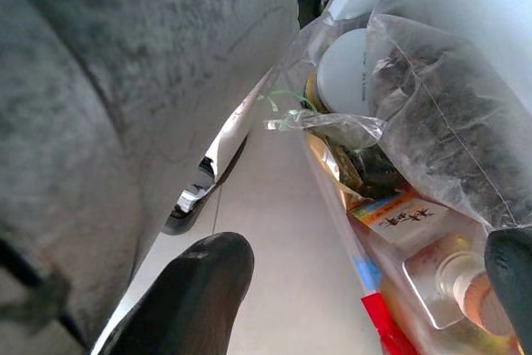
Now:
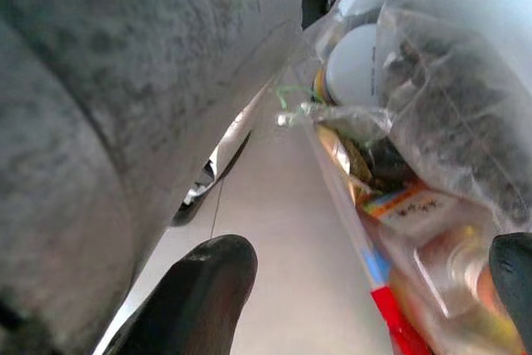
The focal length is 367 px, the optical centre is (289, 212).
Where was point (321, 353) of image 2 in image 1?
out of view
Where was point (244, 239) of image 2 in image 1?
on the gripper
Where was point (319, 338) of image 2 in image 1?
[321, 340]
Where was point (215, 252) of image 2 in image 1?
on the gripper
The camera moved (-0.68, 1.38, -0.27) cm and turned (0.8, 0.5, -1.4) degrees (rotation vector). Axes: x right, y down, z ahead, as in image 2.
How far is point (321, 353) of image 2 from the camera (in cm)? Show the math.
Match in image 1: out of view, so can't triangulate
Estimated depth ~ 60.8 cm
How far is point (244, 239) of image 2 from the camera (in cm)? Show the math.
Match in image 1: it moves with the camera, so can't triangulate
Estimated depth ~ 10.1 cm
